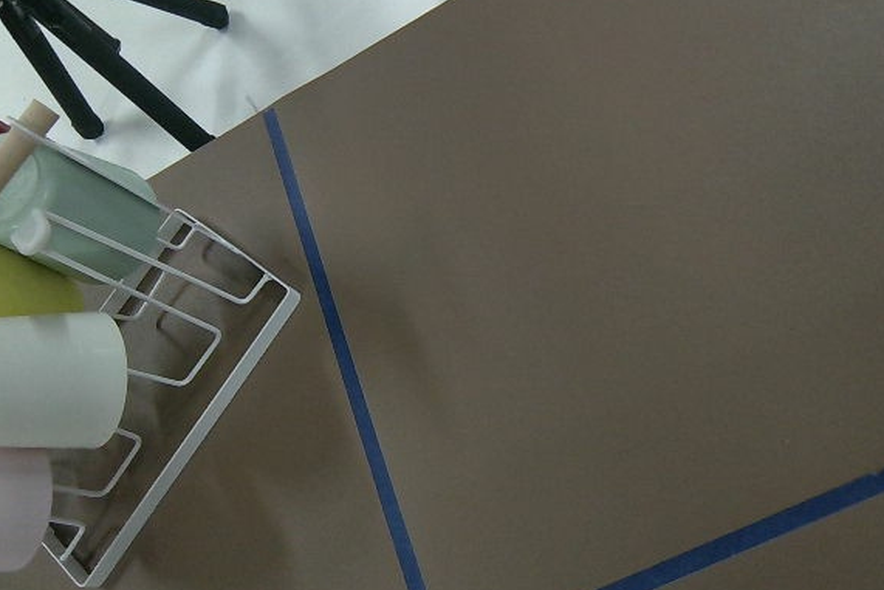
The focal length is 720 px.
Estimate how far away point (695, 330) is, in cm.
38.2
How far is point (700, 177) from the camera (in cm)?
40.8
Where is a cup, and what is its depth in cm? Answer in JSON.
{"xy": [54, 369], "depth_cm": 36.0}
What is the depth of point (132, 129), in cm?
72.5
